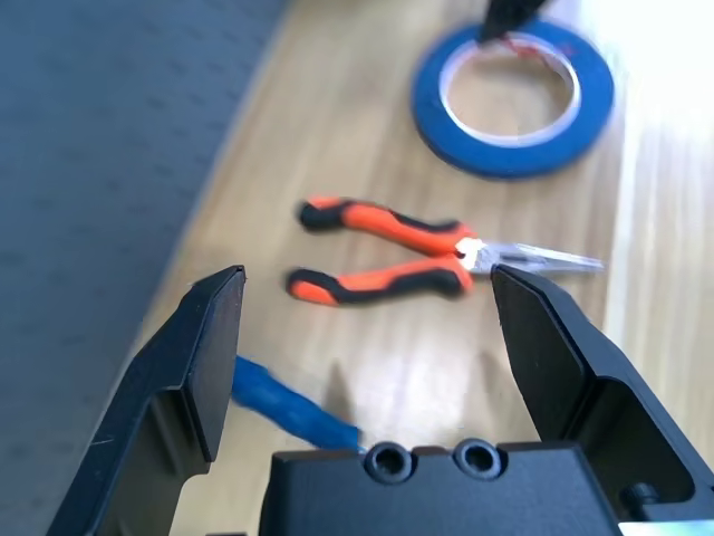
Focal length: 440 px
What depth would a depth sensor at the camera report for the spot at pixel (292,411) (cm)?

21.8 cm.

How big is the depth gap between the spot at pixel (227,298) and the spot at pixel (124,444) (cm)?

4.3 cm.

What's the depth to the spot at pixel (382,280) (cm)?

23.7 cm.

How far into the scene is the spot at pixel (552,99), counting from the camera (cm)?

27.8 cm.

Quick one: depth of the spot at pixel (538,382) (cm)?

10.1 cm.

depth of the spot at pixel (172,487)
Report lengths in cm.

8.4 cm.

